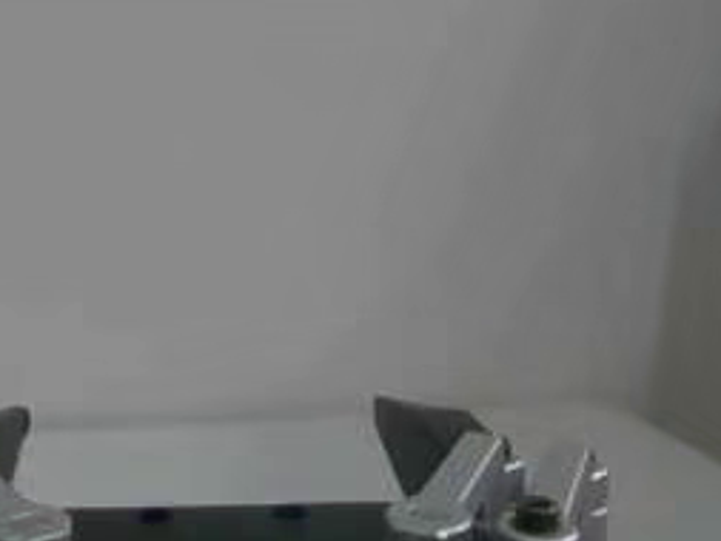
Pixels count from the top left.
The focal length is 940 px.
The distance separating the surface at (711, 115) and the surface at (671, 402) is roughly 0.207 meters.
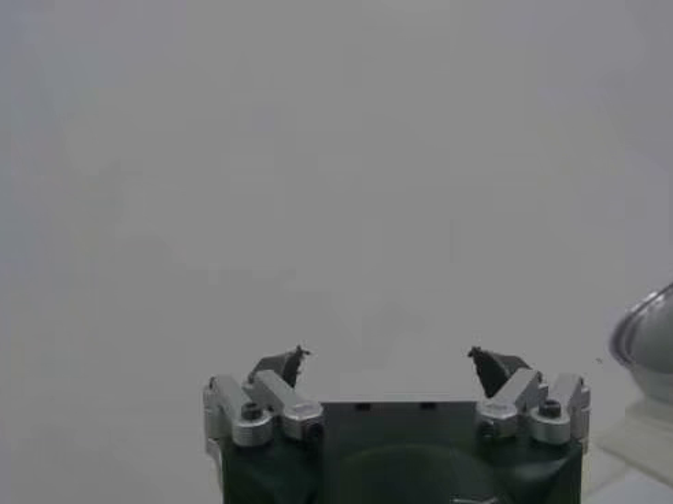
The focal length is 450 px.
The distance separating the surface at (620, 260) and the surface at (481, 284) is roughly 0.182 meters.
